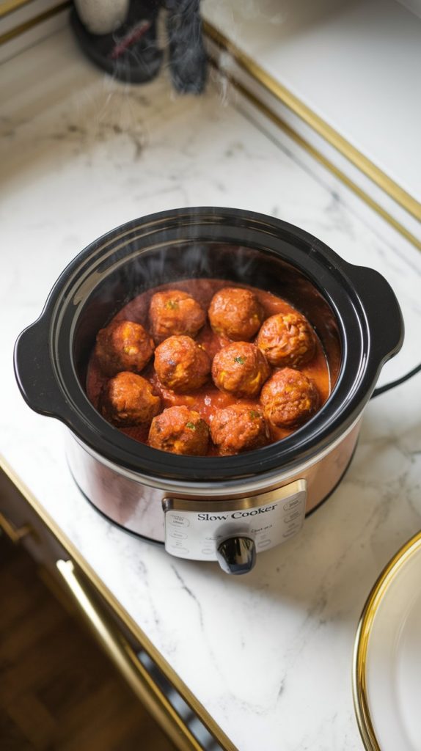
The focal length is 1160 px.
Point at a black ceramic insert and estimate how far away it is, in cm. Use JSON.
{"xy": [231, 258], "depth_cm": 107.0}
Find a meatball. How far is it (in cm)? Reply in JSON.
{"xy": [180, 432], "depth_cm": 97.9}
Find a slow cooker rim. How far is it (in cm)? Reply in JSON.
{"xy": [213, 466], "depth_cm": 90.9}
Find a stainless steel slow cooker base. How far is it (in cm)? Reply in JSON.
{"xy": [208, 507], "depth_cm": 94.9}
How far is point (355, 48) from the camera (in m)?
1.240
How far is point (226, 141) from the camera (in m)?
1.323
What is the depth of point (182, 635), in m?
1.057
